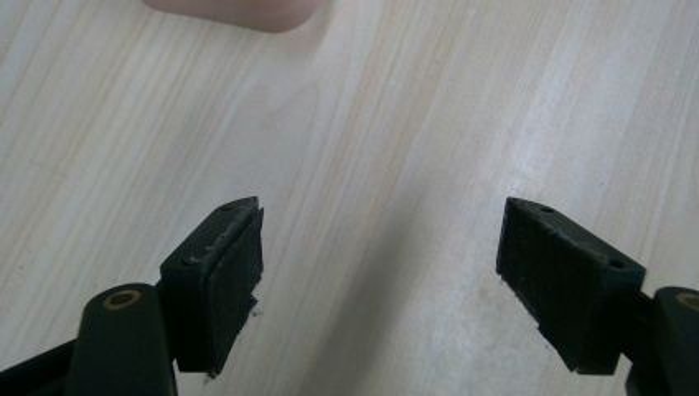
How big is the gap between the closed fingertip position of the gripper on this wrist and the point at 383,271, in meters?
0.040

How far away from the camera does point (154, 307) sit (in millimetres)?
63

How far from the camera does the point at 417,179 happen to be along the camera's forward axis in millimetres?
149

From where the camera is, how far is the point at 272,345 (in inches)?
5.62

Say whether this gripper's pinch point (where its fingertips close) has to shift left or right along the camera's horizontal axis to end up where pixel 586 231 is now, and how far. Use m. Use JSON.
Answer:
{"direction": "right", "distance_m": 0.041}

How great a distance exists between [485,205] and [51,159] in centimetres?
18.5

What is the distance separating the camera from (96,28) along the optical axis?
15.7cm

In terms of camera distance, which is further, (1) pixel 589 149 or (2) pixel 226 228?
(1) pixel 589 149

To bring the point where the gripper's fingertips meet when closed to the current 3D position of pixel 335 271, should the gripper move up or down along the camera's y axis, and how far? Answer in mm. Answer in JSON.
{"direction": "down", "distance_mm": 23}

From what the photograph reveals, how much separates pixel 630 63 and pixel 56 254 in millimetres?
257

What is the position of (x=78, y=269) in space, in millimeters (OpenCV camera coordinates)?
(-112, 30, 147)

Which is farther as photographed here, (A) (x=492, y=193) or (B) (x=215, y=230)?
(A) (x=492, y=193)

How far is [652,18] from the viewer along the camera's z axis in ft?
0.506

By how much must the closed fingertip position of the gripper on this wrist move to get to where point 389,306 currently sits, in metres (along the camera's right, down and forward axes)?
(0.006, 0.037, 0.031)

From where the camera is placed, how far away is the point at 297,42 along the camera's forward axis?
15.5 cm

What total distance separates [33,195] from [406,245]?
159mm

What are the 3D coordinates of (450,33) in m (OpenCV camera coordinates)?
(0.045, -0.071, 0.155)

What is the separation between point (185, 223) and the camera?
14.8 centimetres

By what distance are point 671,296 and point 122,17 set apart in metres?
0.209

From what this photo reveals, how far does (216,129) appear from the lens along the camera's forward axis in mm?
152

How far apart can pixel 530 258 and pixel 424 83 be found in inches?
3.66

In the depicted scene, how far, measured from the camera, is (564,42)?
0.504ft

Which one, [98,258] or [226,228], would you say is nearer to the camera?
[226,228]

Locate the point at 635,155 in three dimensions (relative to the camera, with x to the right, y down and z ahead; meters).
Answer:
(0.121, -0.017, 0.149)

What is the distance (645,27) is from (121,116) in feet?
0.756
